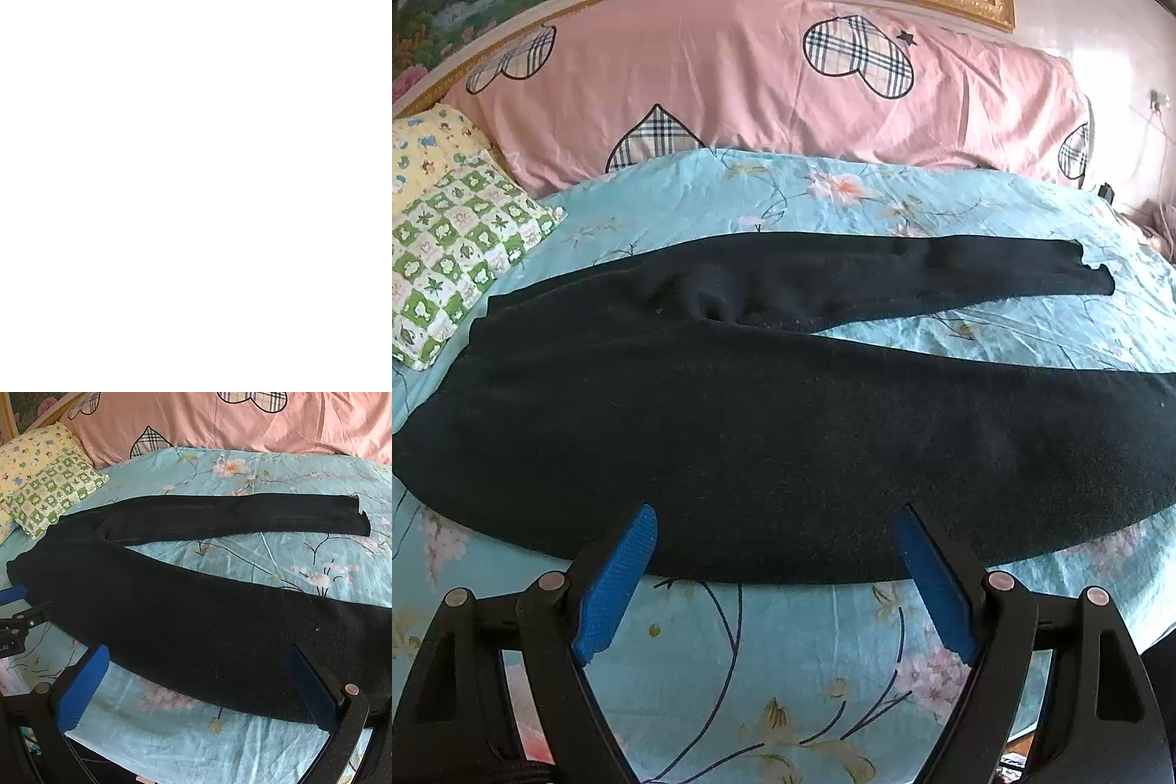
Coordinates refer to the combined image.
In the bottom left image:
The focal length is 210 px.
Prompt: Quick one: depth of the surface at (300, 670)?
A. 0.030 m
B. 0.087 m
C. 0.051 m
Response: B.

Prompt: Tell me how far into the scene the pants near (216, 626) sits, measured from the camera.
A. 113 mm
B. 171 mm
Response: B.

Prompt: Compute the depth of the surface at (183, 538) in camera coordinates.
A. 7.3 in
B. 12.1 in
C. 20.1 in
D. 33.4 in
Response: B.

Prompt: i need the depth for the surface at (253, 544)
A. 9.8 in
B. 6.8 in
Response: A.

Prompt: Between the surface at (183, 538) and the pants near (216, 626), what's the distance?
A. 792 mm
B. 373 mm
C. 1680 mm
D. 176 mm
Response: D.

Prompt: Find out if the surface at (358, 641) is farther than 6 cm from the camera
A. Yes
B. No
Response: A.

